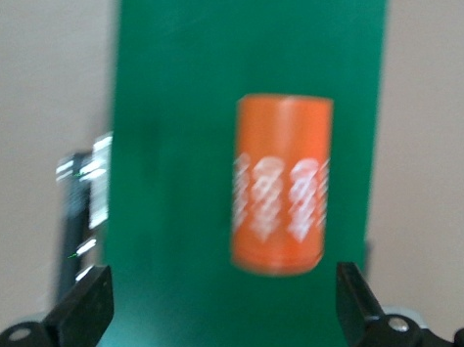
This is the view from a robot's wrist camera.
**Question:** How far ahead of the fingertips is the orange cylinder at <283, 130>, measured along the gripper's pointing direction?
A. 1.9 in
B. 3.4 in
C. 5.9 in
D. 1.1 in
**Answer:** D

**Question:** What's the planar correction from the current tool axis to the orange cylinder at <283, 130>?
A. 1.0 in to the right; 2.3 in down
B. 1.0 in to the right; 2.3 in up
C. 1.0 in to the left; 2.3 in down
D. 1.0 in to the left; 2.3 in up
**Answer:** B

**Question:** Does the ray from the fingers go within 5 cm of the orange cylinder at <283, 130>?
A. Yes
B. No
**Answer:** B

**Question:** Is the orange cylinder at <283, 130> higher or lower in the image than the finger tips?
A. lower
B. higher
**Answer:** B

